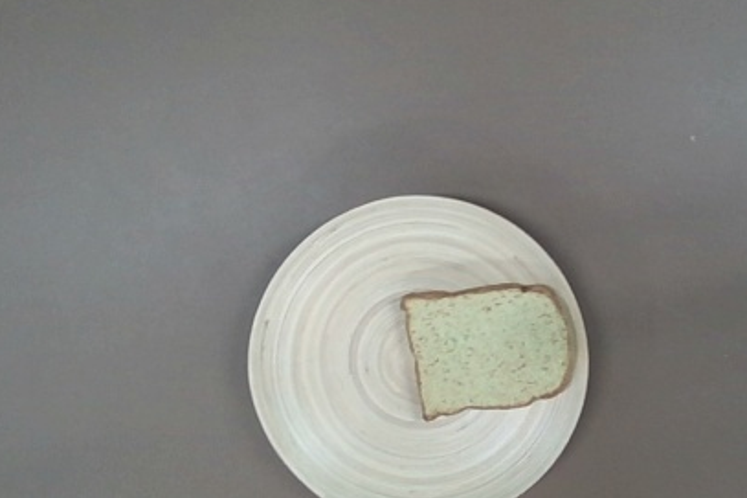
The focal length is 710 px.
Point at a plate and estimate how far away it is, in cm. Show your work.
Location: (331, 361)
Edges: (301, 243), (537, 480)
Apparent size = √((537 − 301)² + (480 − 243)²) = 334 px
Actual size ≈ 30.6 cm
Depth = focal length × actual size ÷ apparent size = 710 × 30.6 ÷ 334 = 65.0 cm
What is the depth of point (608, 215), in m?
0.659
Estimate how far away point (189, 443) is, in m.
0.677
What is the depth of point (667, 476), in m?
0.694
